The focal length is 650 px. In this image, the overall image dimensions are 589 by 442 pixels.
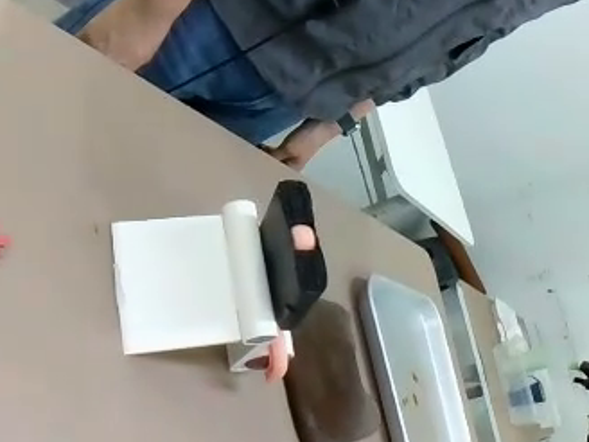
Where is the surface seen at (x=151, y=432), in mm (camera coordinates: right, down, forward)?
(-104, 149, 443)

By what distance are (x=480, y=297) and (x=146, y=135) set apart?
210.3 centimetres

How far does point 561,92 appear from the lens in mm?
3213

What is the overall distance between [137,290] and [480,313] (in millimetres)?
2078

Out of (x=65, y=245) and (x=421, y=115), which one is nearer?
(x=65, y=245)

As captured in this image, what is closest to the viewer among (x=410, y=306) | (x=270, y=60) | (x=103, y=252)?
(x=103, y=252)

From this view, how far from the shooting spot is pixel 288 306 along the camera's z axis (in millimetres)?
446

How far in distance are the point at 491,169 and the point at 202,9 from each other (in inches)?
144.06

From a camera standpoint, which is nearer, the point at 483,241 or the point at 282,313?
the point at 282,313

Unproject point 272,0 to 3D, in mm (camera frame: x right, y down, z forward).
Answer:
(-29, -248, 710)

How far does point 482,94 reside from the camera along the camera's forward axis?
3.279 m

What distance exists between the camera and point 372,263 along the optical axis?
0.963 metres

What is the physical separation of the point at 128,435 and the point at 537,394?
7.977 ft

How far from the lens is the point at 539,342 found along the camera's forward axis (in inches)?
157.17

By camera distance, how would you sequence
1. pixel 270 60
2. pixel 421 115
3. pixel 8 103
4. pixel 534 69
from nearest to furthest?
1. pixel 8 103
2. pixel 270 60
3. pixel 421 115
4. pixel 534 69

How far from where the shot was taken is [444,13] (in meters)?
0.691

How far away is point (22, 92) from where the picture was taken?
445 millimetres

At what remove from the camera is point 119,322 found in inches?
17.96

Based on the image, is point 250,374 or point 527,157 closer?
point 250,374

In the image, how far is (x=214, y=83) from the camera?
79.1 cm

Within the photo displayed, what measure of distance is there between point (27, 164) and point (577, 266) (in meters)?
4.077

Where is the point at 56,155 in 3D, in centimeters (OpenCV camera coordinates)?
(-17.5, -4.9, 45.7)

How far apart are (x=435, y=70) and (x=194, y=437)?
0.546 metres
